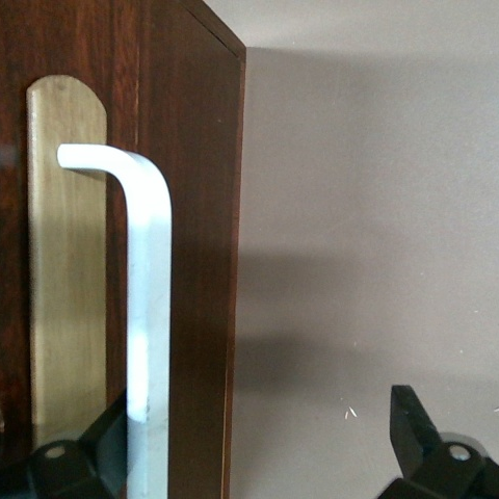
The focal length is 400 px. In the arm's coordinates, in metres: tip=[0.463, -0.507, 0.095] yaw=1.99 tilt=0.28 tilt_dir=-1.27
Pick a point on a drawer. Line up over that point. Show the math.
Drawer: at (186, 260)
Where the gripper would land: (325, 338)
Gap right in the image ≈ -0.059 m
Gap up in the image ≈ 0.057 m
Image right, in the arm's axes = (cos(yaw), sin(yaw)) = (cos(1.99), sin(1.99)) = (-0.407, 0.913)
Image up, in the arm's axes = (-sin(yaw), cos(yaw)) = (-0.913, -0.407)
Move = gap right · image right + gap up · image up = -0.059 · (-0.407, 0.913) + 0.057 · (-0.913, -0.407) = (-0.028, -0.077) m
New position = tip + move = (0.463, -0.507) + (-0.028, -0.077) = (0.435, -0.584) m
Length of the move = √((-0.028)² + (-0.077)²) = 0.082 m
Already lined up (within 0.02 m)? 0.082 ≥ 0.02, so no
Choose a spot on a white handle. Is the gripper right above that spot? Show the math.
White handle: at (149, 311)
Where the gripper would land: (325, 338)
Gap right in the image ≈ -0.020 m
Gap up in the image ≈ 0.048 m
Image right, in the arm's axes = (cos(yaw), sin(yaw)) = (cos(1.99), sin(1.99)) = (-0.407, 0.913)
Image up, in the arm's axes = (-sin(yaw), cos(yaw)) = (-0.913, -0.407)
Move = gap right · image right + gap up · image up = -0.020 · (-0.407, 0.913) + 0.048 · (-0.913, -0.407) = (-0.036, -0.038) m
New position = tip + move = (0.463, -0.507) + (-0.036, -0.038) = (0.427, -0.545) m
Length of the move = √((-0.036)² + (-0.038)²) = 0.052 m
Lined up (within 0.02 m)? 0.052 ≥ 0.02, so no
